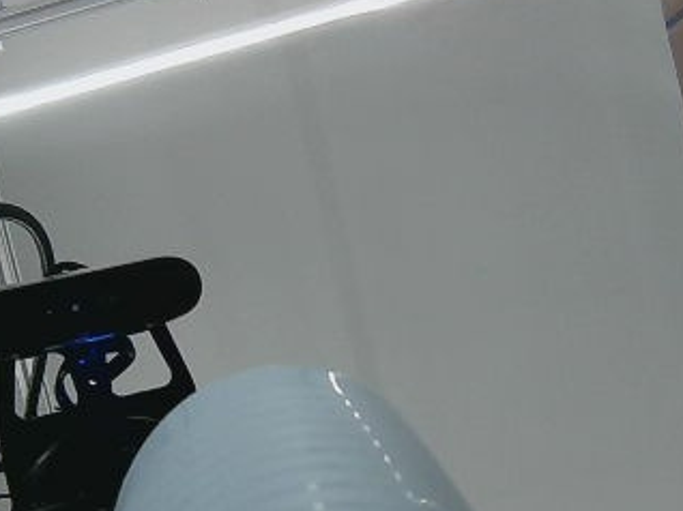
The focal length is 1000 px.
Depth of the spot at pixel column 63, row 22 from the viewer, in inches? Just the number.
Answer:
53.0
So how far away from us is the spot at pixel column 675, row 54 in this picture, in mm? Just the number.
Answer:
1297
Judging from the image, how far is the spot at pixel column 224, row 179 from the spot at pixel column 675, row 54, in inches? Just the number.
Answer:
53.0
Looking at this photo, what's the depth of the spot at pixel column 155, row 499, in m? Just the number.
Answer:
0.152
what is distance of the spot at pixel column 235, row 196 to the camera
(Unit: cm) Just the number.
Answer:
245.1
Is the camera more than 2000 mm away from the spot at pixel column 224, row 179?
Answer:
Yes
